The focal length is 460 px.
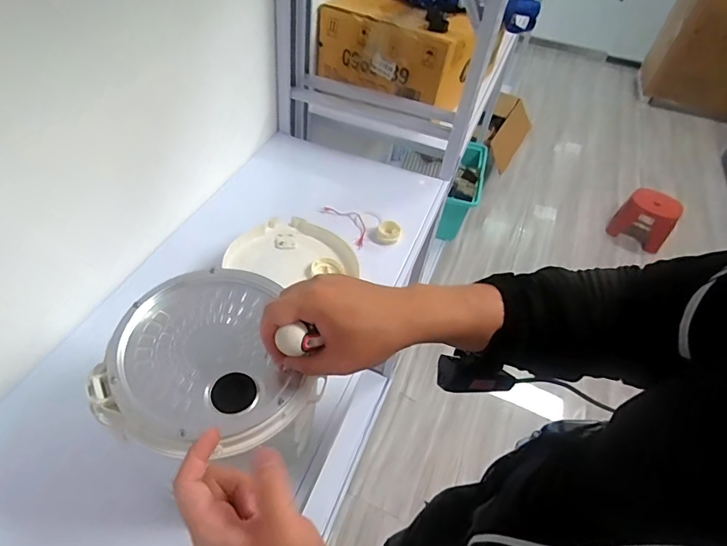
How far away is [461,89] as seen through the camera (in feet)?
3.86

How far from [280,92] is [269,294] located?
27.79 inches

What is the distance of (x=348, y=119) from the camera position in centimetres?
114.9

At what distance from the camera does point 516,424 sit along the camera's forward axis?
4.859 ft

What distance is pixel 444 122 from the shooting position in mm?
1009

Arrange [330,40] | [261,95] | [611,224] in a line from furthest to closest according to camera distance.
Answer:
1. [611,224]
2. [330,40]
3. [261,95]

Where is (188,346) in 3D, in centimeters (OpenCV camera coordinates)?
(-17.2, 7.2, 44.1)

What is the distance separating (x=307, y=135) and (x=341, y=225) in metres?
0.43

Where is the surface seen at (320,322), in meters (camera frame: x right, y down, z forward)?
(-0.036, 0.040, 0.380)

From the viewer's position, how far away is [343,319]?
0.37 metres

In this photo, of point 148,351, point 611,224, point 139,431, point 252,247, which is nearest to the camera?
point 139,431

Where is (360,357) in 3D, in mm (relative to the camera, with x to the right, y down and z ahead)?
(-3, 71, 390)

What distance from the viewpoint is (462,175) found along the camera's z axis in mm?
2115

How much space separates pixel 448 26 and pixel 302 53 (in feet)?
1.13

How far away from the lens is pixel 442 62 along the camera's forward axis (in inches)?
43.35

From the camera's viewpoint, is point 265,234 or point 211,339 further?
point 265,234

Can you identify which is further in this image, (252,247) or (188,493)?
(252,247)

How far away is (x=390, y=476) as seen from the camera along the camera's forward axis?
1.49 metres

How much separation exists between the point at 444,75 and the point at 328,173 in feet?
1.24

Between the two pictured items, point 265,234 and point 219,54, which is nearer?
point 265,234

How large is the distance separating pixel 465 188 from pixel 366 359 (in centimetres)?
177.4

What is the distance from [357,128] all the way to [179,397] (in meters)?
0.91

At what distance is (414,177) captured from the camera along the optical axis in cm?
104.4
